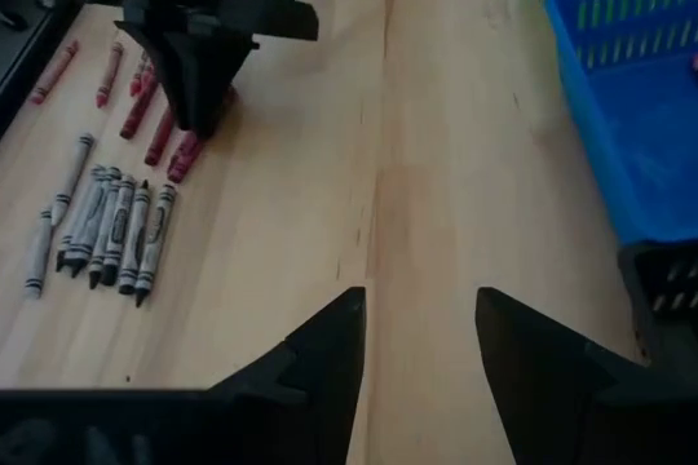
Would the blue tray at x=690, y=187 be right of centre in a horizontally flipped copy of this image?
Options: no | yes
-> no
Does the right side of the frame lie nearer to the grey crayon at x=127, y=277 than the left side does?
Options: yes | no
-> no
